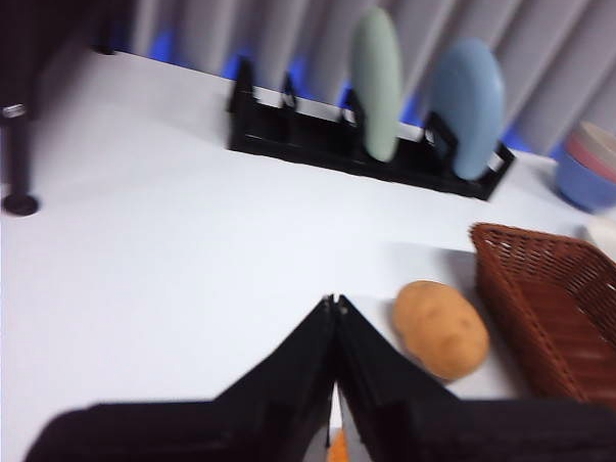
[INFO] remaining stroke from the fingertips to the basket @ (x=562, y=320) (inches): 12.3
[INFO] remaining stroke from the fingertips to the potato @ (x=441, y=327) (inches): 7.8
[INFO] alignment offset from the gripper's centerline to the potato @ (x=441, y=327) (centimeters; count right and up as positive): 8.5, -13.8
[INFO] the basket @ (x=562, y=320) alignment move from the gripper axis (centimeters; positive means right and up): 24.3, -20.6
